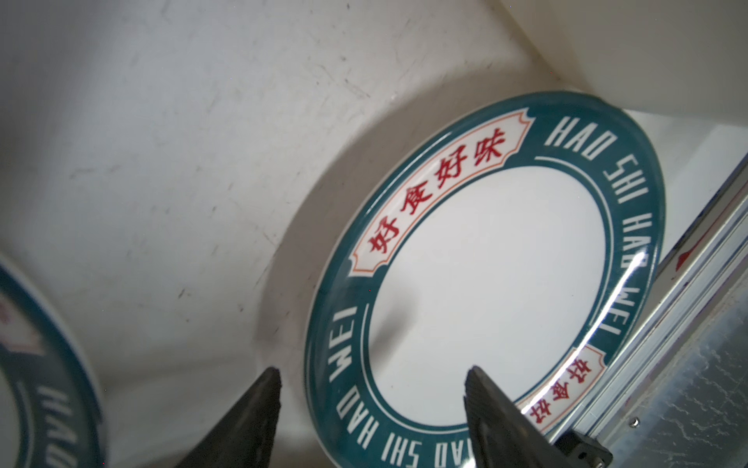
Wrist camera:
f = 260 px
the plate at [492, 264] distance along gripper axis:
4 cm
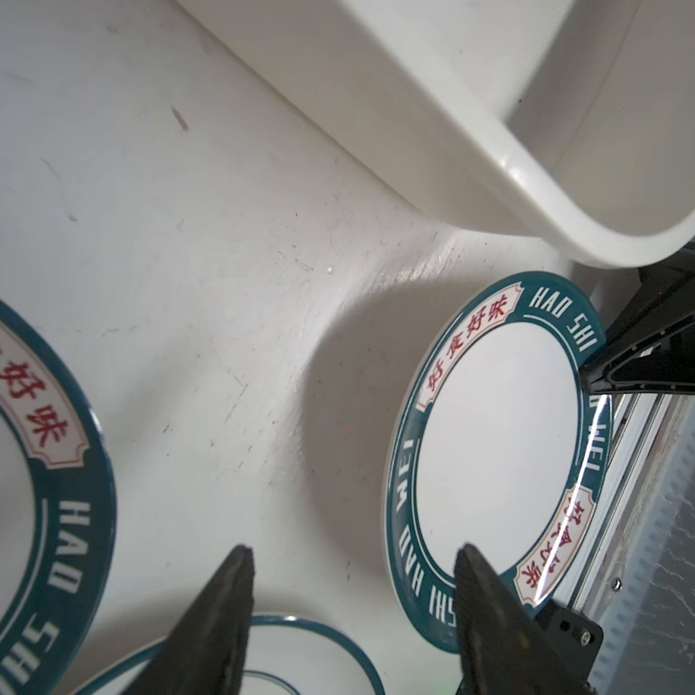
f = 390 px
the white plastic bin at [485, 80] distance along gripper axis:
17 cm
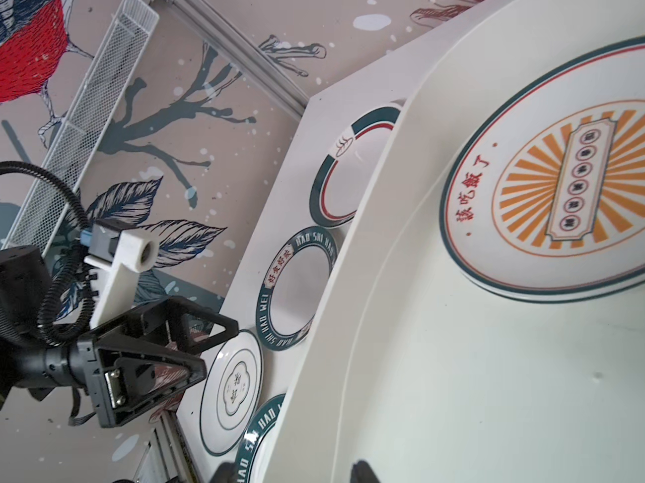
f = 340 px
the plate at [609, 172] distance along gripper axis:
17 cm
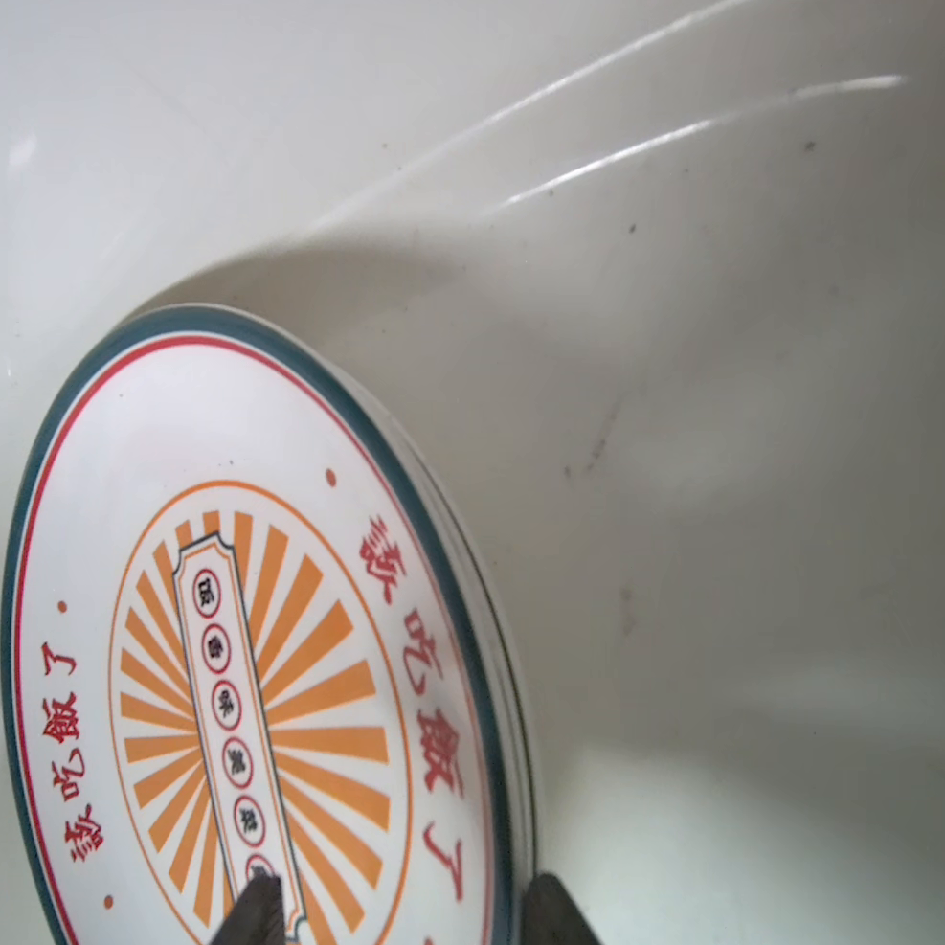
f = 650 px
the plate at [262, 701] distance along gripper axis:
5 cm
